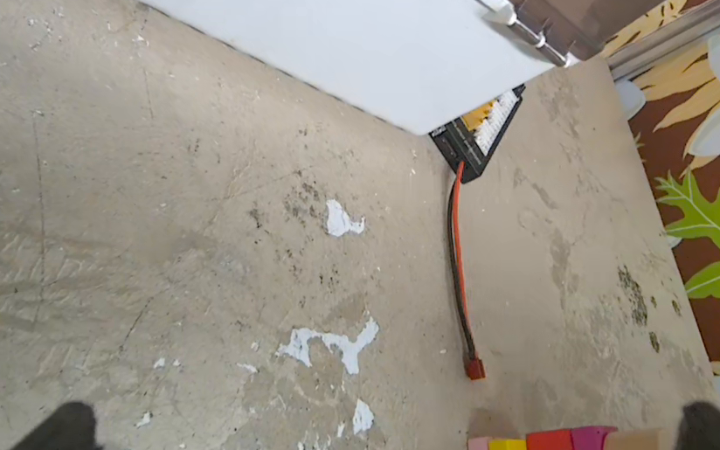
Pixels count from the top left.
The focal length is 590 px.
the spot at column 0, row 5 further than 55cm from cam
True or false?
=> false
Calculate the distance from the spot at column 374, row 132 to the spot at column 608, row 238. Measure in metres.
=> 0.33m
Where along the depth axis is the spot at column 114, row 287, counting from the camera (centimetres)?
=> 25cm
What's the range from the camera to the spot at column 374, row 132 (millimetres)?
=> 396mm
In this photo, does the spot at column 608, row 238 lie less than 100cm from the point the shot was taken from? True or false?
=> true
